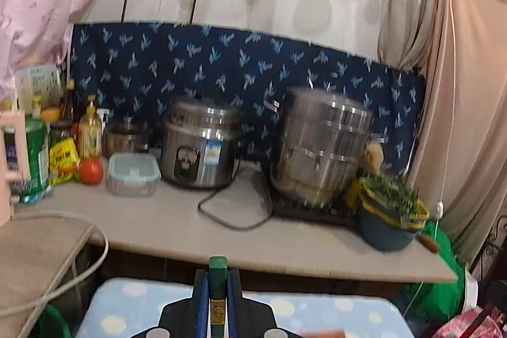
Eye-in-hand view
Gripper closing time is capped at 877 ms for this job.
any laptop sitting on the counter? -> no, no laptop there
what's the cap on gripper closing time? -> 877 ms
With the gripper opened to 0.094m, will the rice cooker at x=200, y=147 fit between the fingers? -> No
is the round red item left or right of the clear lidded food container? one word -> Left
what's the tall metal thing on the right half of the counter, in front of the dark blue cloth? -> a stacked steel steamer pot
